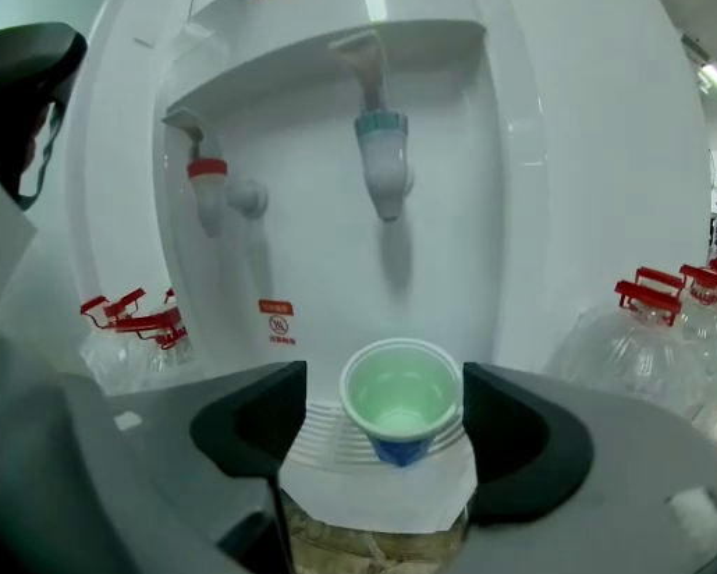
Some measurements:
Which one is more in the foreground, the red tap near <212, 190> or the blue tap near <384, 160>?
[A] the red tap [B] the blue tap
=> [B]
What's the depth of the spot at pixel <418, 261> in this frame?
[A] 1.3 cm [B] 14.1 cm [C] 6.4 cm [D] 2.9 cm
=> [B]
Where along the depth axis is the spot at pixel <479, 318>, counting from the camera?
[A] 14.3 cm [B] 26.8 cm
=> [A]
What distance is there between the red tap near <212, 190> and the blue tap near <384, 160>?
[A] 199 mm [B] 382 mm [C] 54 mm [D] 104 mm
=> [D]
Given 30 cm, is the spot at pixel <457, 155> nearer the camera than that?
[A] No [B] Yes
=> [B]
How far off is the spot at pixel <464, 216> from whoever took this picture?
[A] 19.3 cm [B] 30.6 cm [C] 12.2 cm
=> [C]
